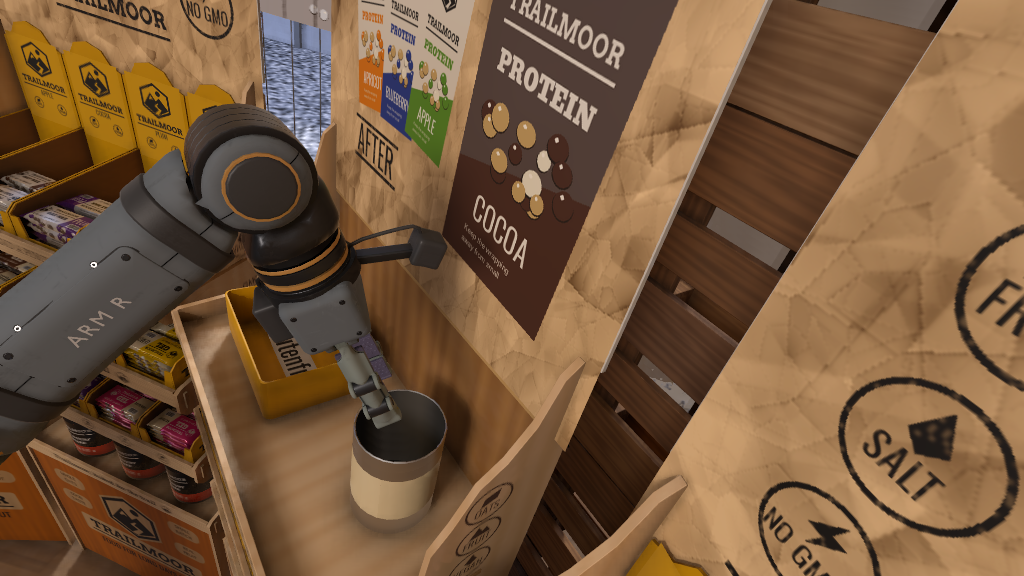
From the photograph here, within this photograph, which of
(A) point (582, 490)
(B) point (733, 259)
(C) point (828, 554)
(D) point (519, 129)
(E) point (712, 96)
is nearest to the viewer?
(C) point (828, 554)

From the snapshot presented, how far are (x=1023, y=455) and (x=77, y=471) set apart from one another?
1636 mm

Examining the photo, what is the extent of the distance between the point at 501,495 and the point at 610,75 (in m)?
0.36

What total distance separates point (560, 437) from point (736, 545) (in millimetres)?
181

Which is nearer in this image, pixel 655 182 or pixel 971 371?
pixel 971 371

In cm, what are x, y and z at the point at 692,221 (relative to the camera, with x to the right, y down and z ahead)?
(30.6, -11.3, 83.0)

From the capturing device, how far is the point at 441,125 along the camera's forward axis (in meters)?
0.49

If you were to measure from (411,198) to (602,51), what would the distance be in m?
0.31

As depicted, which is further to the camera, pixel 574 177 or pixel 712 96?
pixel 574 177

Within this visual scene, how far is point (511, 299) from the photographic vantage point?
0.46 meters

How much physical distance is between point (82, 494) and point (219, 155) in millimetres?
1487

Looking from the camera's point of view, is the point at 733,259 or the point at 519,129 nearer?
the point at 519,129

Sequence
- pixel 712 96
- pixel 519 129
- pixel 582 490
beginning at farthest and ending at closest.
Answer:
pixel 582 490
pixel 519 129
pixel 712 96

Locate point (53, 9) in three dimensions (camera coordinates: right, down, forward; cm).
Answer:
(-76.8, -46.6, 82.0)

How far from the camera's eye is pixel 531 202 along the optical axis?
0.41 m

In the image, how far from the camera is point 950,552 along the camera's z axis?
191mm

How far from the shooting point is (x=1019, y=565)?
0.566 ft

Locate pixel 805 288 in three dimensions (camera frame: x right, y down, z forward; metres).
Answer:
(0.144, 0.000, 0.241)

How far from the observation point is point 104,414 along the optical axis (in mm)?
1026

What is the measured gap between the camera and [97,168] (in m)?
0.85

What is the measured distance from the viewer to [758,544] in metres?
0.27

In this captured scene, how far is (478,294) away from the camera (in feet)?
1.65

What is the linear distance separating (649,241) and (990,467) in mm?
193
